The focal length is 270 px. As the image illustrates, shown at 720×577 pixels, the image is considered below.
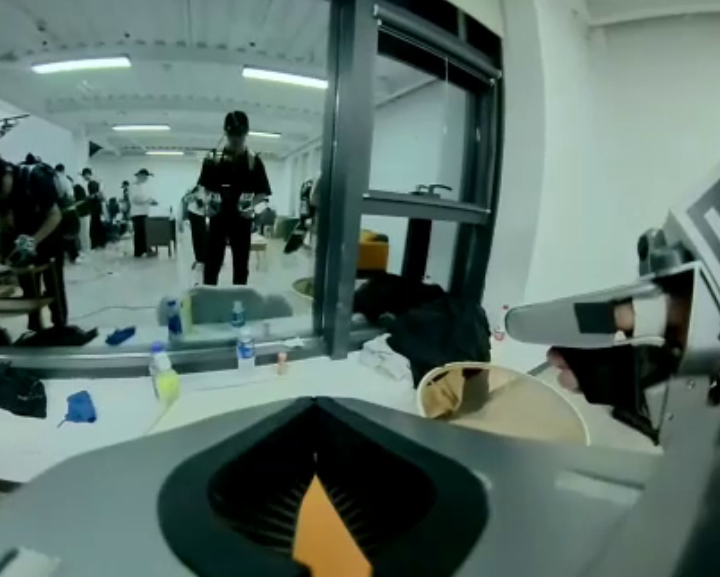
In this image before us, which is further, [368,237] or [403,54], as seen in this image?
[368,237]

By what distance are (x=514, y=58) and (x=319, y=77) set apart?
227.2 centimetres

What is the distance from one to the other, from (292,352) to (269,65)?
134.23 inches

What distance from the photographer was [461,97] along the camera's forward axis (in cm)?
136.0

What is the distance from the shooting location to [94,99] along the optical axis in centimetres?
250.1

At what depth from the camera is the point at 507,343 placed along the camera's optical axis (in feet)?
4.62

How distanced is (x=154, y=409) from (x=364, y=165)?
1.11 meters

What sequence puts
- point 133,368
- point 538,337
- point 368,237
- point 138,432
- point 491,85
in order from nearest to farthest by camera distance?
1. point 538,337
2. point 138,432
3. point 133,368
4. point 491,85
5. point 368,237

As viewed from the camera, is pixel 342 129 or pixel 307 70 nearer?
pixel 342 129

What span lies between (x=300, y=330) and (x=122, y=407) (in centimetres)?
78.8

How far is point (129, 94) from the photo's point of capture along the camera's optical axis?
2737 millimetres

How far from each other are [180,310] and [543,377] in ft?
7.76

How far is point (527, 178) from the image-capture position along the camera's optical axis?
3.984 feet

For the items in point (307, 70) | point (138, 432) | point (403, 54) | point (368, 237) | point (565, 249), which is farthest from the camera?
point (368, 237)

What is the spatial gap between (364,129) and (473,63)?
31.45 inches

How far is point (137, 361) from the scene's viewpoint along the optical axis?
2.618 feet

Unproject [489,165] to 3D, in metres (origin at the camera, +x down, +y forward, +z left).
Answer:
(-0.647, 1.331, -0.720)

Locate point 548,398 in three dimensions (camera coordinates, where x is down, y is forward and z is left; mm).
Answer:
(441, 957, -756)

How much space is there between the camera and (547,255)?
1331mm

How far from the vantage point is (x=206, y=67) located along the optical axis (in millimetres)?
2500

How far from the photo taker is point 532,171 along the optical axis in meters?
1.18

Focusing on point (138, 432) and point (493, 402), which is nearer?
point (138, 432)

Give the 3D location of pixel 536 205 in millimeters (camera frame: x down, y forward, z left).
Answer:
(-392, 1204, -882)
